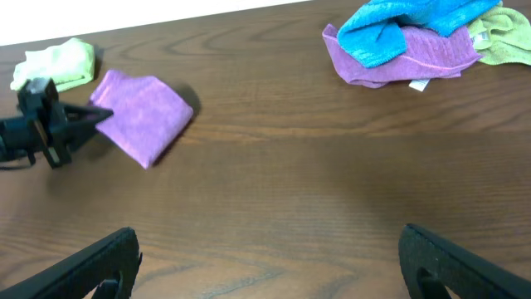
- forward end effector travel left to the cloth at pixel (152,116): 0.332 m
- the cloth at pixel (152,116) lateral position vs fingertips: left 0.177 m
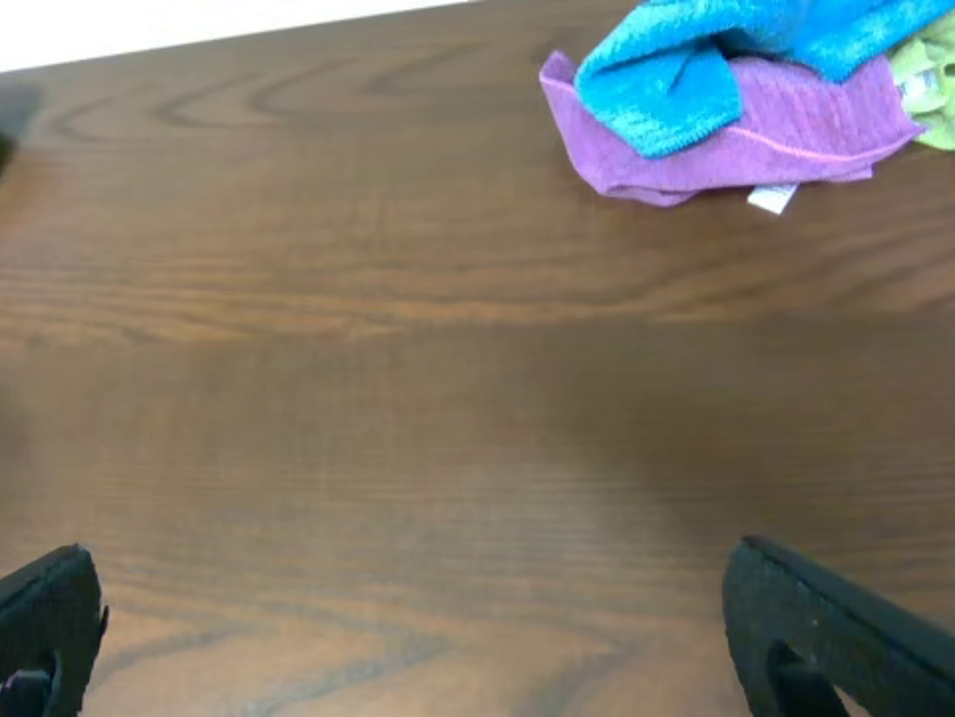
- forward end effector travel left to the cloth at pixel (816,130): 0.320 m
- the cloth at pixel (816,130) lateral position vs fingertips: right 0.240 m
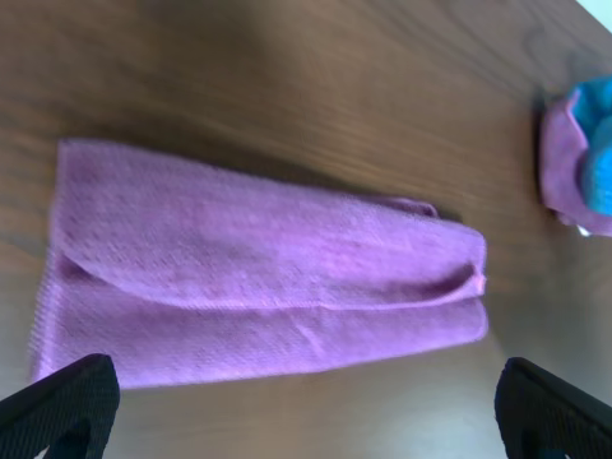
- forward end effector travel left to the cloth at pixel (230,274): 0.103 m
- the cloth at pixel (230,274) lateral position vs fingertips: left 0.035 m
